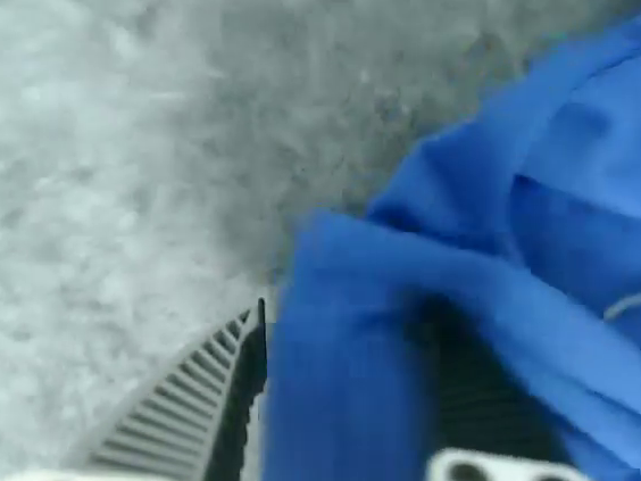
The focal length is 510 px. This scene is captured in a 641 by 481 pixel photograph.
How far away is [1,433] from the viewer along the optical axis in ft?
0.493

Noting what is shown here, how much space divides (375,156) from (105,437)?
85 mm

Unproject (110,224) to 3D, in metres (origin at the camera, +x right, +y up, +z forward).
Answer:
(-0.055, 0.004, 0.133)

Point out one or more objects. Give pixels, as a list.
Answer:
- blue shirt (563, 188)

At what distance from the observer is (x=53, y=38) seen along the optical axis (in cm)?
11.8

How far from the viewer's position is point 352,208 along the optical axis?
0.436 feet

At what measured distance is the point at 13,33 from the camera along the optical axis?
11.8 cm

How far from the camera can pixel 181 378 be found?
0.326ft

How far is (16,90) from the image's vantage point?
0.401ft

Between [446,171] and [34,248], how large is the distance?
107mm

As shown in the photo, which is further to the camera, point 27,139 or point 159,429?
point 27,139

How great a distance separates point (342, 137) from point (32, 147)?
77 millimetres

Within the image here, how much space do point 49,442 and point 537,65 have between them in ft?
0.551

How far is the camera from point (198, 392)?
0.096 metres

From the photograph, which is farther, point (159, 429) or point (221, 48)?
point (221, 48)

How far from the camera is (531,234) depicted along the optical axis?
12.8cm

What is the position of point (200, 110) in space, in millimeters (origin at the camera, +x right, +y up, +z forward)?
(-29, 32, 125)
